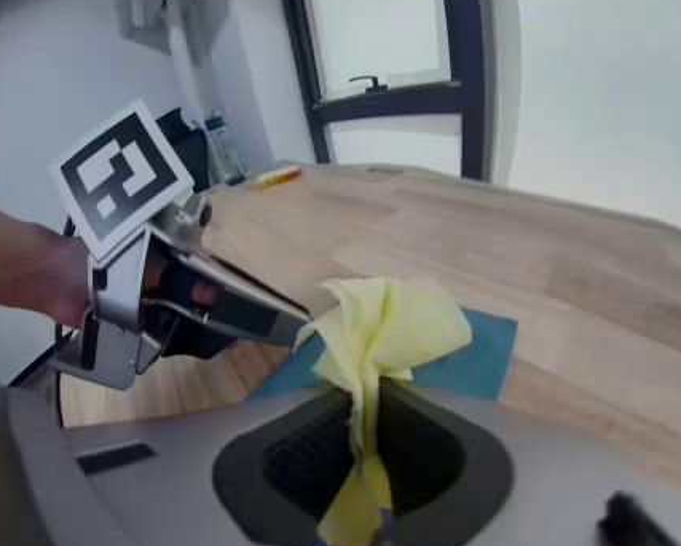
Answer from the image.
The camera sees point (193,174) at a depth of 1.395 meters.
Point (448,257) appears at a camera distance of 0.249 meters.
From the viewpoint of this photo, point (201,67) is 1.290 meters away.
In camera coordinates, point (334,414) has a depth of 0.079 meters.
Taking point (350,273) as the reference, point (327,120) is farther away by 0.874 meters.
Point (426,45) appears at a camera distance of 0.605 meters.
